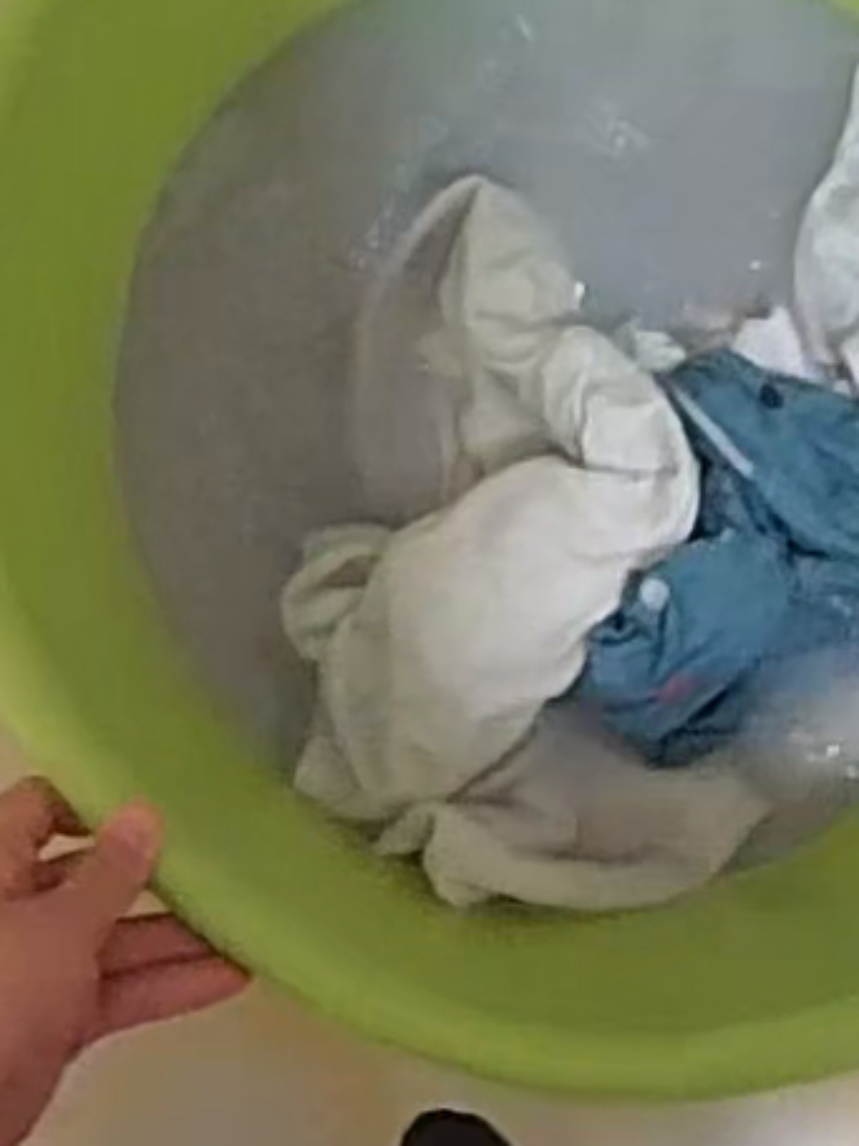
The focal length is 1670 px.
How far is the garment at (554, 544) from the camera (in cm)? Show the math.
Endpoints: (452, 182), (605, 915)
True size ~ 28.4 cm
Size in pixels = sqrt((605 - 452)**2 + (915 - 182)**2) = 749 px
Depth = focal length * true size / size in pixels = 1670 * 28.4 / 749 = 63.3 cm
